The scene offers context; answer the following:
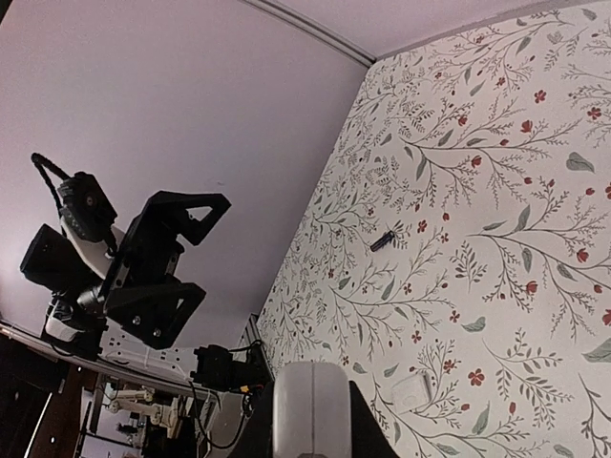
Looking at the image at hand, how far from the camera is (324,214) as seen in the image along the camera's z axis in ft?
2.162

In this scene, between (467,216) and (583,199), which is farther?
(467,216)

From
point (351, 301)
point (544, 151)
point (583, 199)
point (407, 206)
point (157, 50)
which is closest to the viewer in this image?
point (583, 199)

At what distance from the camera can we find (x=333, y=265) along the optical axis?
1.812 ft

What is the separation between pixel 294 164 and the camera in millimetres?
777

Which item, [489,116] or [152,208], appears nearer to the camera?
[152,208]

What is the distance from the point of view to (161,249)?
29.0cm

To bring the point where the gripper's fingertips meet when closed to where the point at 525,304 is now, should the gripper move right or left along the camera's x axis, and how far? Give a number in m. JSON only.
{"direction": "right", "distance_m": 0.184}

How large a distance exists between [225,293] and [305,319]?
30.9cm

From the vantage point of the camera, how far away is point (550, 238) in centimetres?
22.7

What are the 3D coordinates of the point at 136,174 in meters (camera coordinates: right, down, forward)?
(-0.388, -0.121, 0.666)

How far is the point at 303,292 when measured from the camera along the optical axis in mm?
619

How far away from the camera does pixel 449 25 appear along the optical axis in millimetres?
452

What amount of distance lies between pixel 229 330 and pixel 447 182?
68.3 centimetres

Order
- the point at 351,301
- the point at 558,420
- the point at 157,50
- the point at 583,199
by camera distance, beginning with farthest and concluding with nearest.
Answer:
the point at 157,50 → the point at 351,301 → the point at 583,199 → the point at 558,420

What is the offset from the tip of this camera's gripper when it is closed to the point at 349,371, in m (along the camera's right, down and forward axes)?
(0.057, 0.142, 0.316)

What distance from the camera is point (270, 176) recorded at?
0.766 metres

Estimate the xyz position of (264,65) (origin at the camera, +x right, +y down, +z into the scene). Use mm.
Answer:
(-98, -380, 697)

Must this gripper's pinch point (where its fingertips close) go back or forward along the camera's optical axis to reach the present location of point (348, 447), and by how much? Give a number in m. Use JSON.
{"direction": "back", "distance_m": 0.035}

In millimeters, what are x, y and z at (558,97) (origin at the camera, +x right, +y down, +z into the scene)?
(255, -131, 244)

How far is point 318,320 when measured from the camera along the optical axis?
20.97 inches

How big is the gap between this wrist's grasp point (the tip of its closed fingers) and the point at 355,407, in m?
0.023

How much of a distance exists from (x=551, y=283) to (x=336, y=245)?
1.261 feet

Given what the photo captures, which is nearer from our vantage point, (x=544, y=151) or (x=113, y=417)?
(x=544, y=151)

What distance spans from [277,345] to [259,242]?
26.5 cm

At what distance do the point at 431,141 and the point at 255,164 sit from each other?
0.439 meters

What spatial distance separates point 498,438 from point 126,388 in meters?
1.482
